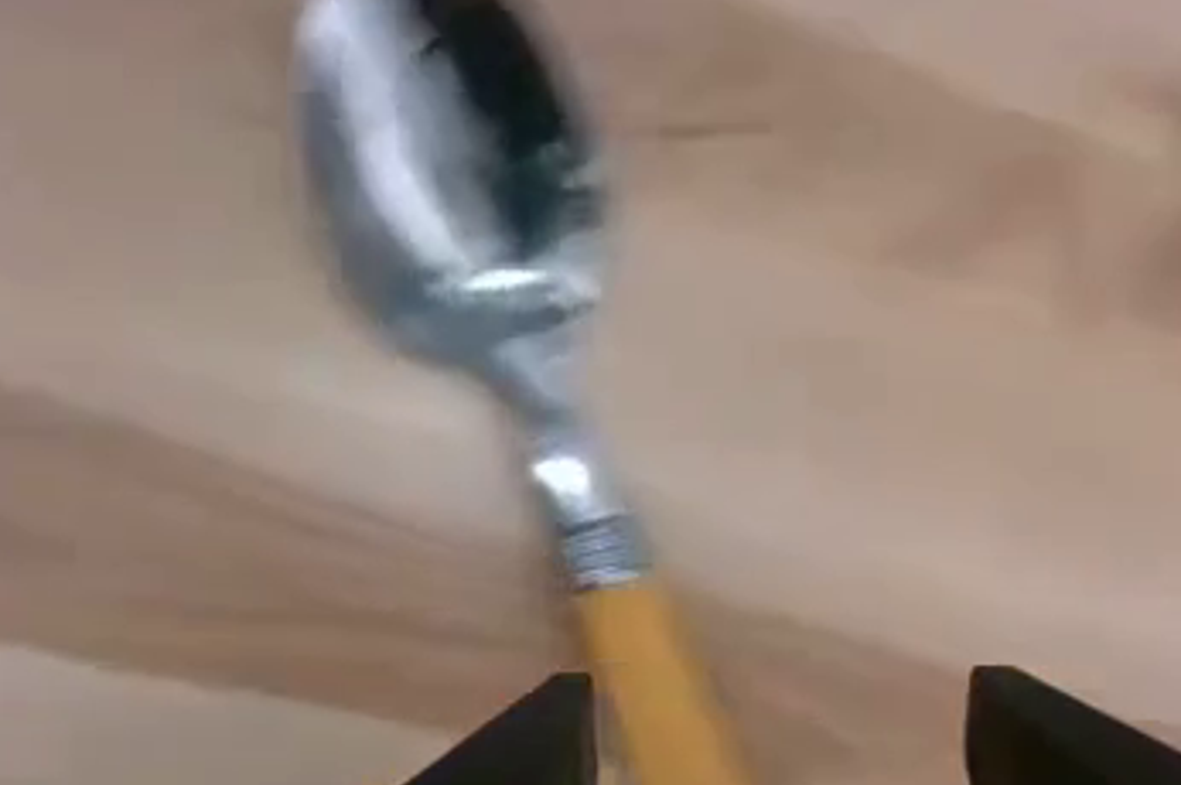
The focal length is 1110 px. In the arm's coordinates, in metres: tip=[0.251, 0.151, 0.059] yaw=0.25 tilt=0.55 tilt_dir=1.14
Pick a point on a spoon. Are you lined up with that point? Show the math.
Spoon: pixel (452, 172)
Going straight down, the gripper lands at: (596, 679)
Offset right in the picture ≈ -0.025 m
Offset up in the picture ≈ 0.071 m
Picture right, in the arm's axes = (cos(yaw), sin(yaw)) = (cos(0.25), sin(0.25)) = (0.969, 0.247)
Picture up, in the arm's axes = (-sin(yaw), cos(yaw)) = (-0.247, 0.969)
Move = offset right · picture right + offset up · picture up = -0.025 · (0.969, 0.247) + 0.071 · (-0.247, 0.969) = (-0.042, 0.063) m
New position = tip + move = (0.251, 0.151) + (-0.042, 0.063) = (0.209, 0.214) m
Distance to move = √((-0.042)² + 0.063²) = 0.076 m
Lined up (within 0.02 m)? 0.076 ≥ 0.02, so no
